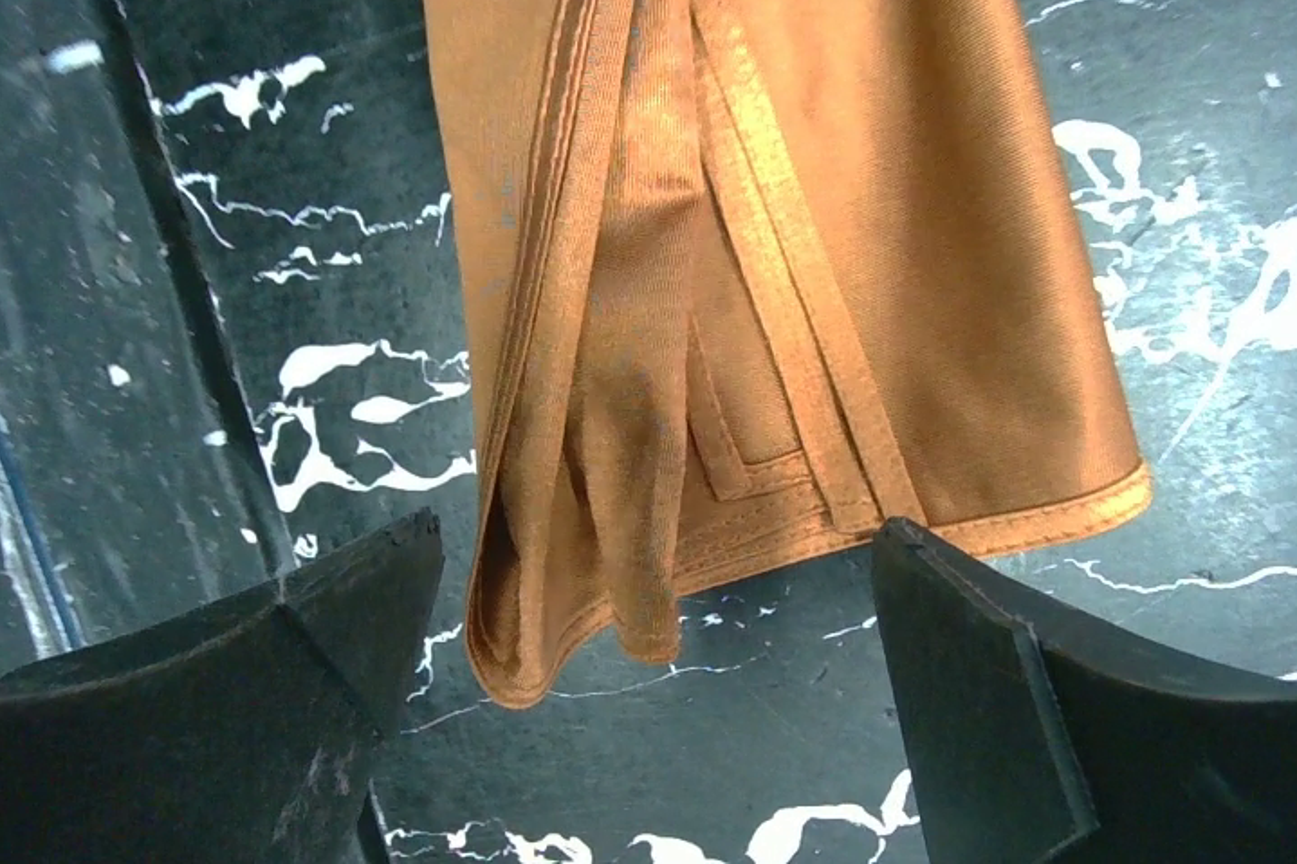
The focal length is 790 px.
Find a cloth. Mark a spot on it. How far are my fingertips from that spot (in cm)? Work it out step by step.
Where the fingertips would meet: at (649, 532), depth ≈ 14.9 cm
Cloth: at (787, 340), depth ≈ 17.5 cm
Forward = object depth - fingertip depth = 17.5 - 14.9 = 2.6 cm
Right of the fingertips ≈ 2.9 cm
Down from the fingertips ≈ -4.0 cm
Total distance = √(forward² + right² + down²) = √(2.6² + 2.9² + (-4.0)²) = 5.6 cm
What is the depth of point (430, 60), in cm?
16.2
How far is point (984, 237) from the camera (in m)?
0.162
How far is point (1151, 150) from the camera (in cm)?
16.4
